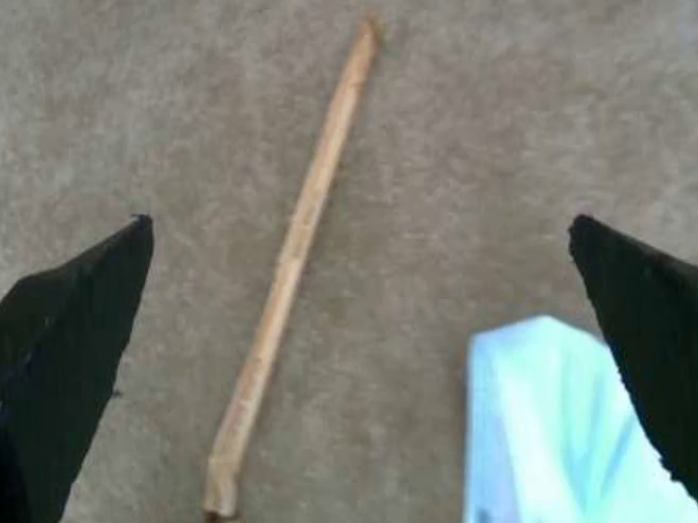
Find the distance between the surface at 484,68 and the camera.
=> The surface at 484,68 sits about 352 mm away.
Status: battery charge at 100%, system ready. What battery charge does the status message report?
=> The status message reports a battery charge of 100%.
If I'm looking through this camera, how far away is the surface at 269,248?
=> Approximately 319 mm.
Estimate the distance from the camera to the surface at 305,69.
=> Somewhere near 354 mm.
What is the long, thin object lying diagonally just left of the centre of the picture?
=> A wooden stick
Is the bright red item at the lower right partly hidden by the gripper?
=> The item is pale blue, not red.
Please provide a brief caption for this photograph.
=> Wooden stick between dark gripper jaws
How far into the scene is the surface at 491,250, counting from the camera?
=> The camera is 315 mm from the surface at 491,250.
